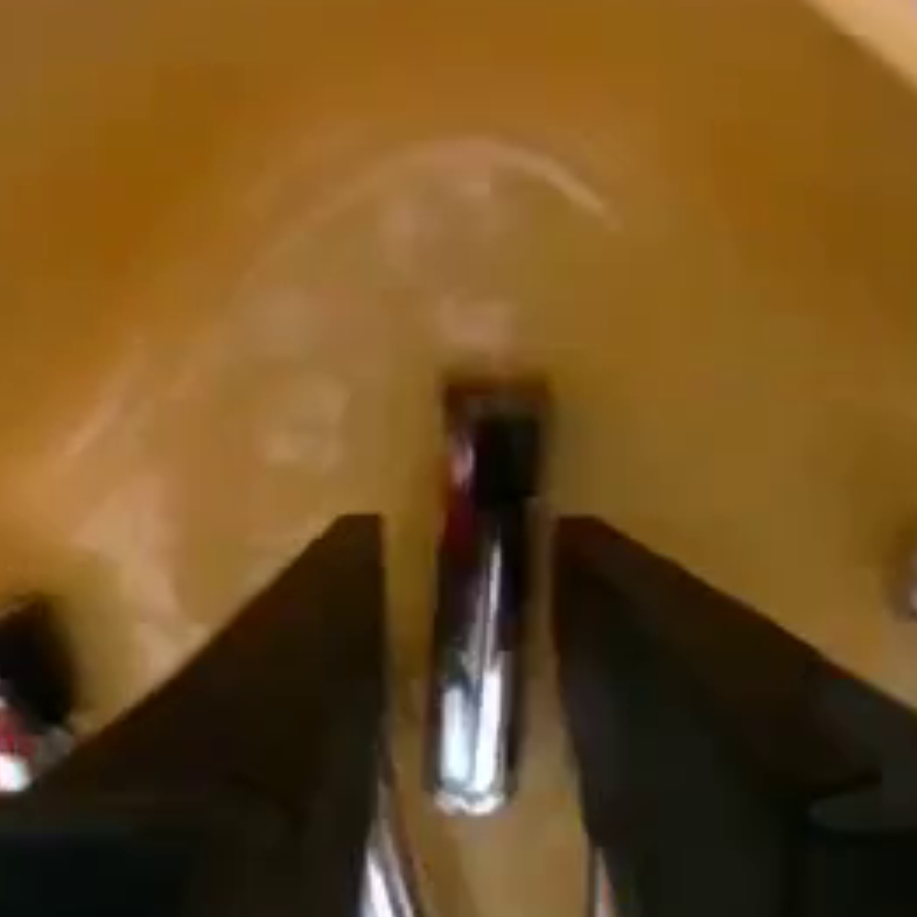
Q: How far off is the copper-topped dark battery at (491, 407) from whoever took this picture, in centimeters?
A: The depth is 10.8 centimeters.
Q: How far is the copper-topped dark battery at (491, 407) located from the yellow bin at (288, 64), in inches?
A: Roughly 1.5 inches in a straight line.
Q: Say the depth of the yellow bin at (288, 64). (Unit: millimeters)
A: I'd estimate 107 millimeters.
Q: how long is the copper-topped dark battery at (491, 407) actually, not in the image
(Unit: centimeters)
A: It comes to about 4.2 centimeters.
